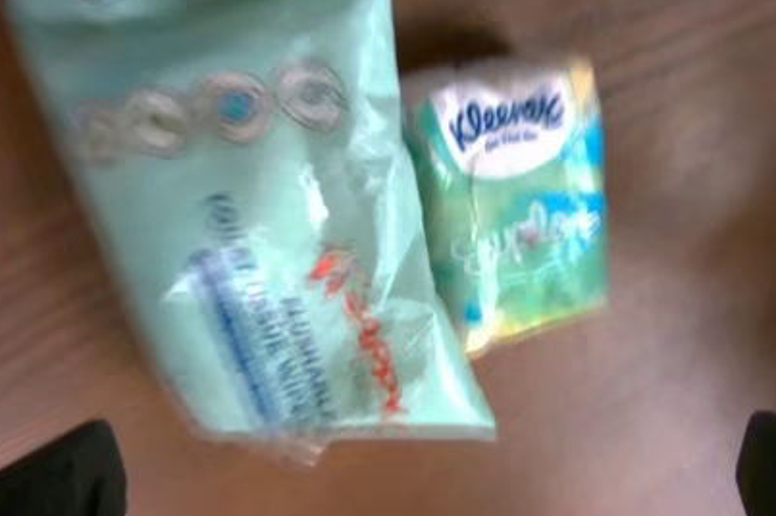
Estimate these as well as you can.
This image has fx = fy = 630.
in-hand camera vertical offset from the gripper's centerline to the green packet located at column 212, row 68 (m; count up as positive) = 0.05
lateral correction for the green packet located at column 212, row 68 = left
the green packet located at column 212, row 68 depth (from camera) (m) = 0.11
